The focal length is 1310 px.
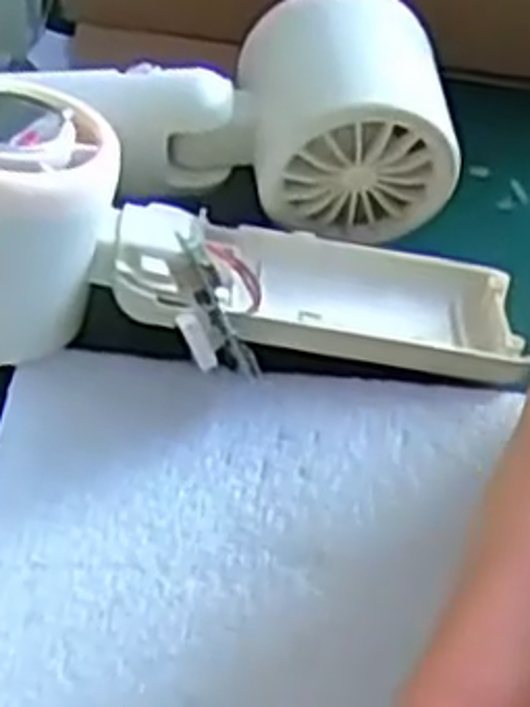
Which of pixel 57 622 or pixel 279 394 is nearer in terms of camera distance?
pixel 57 622

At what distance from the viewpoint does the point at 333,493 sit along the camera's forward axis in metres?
0.310

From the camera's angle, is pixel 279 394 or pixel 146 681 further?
pixel 279 394

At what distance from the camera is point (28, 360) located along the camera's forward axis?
32.7cm

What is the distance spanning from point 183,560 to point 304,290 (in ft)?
0.296

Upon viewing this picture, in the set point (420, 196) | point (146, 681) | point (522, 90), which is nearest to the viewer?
point (146, 681)

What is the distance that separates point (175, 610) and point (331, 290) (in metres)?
0.105

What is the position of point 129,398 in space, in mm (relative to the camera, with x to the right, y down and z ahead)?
(-34, 11, 326)

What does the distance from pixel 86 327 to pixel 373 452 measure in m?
0.079

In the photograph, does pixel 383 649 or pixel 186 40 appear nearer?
pixel 383 649

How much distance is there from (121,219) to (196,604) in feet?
0.333

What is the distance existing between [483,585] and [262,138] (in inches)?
7.48

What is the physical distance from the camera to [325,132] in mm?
342

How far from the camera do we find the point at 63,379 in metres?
0.328

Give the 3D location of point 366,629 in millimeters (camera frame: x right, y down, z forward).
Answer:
(22, 59, 287)

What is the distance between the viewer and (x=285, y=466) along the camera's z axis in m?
0.315

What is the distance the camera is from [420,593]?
293 millimetres

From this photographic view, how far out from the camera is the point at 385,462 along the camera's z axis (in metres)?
0.317

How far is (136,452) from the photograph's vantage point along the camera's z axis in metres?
0.315

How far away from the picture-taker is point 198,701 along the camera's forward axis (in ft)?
0.907

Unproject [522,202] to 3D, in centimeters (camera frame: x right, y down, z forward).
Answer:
(7.7, -4.5, 39.8)

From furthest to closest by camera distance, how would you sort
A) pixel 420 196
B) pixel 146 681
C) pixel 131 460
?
pixel 420 196 > pixel 131 460 > pixel 146 681
